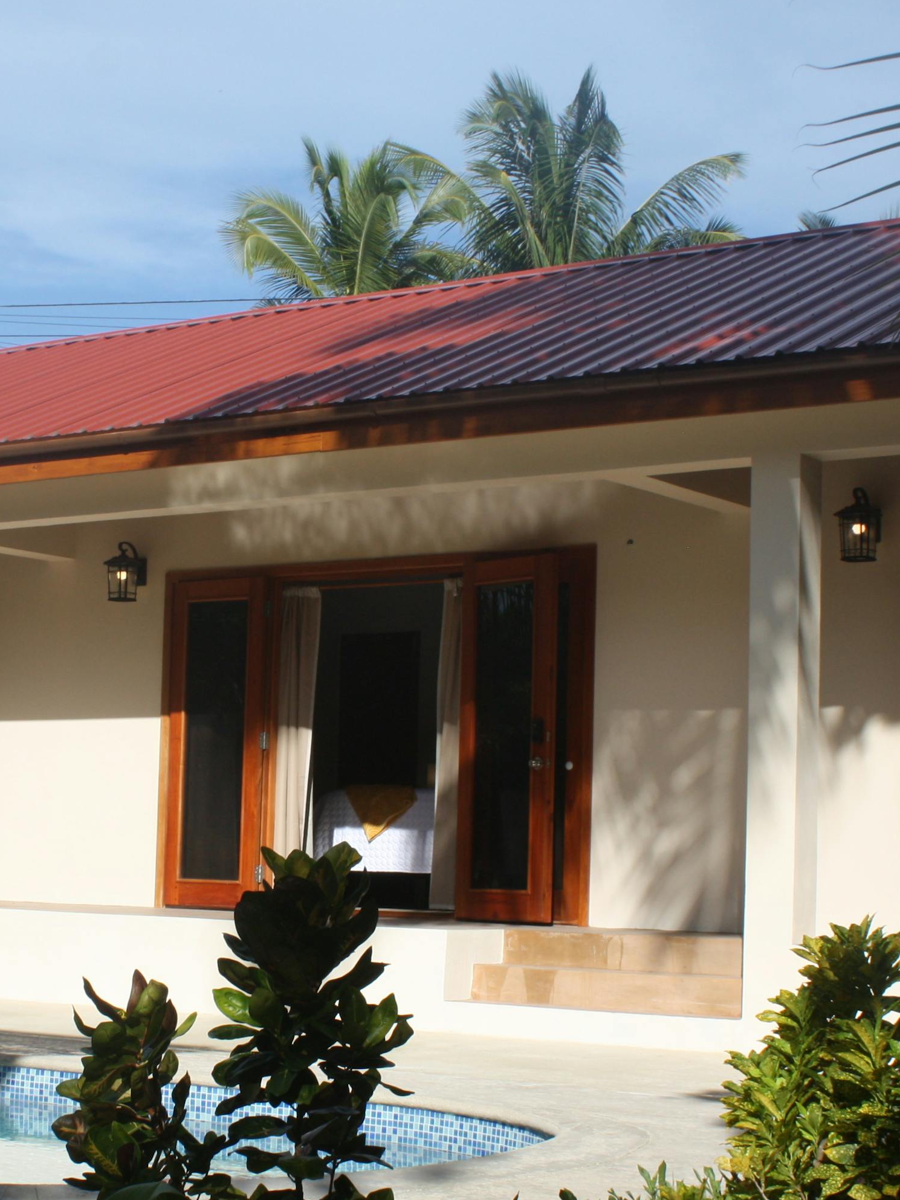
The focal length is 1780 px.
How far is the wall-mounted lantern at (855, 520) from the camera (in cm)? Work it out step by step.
Opposite edges: (858, 486), (858, 562)
Physical size ~ 35.6 cm
Size in the image = 562 - 486 = 76 px
Depth = focal length * physical size / size in the image = 1780 * 35.6 / 76 = 833.8 cm
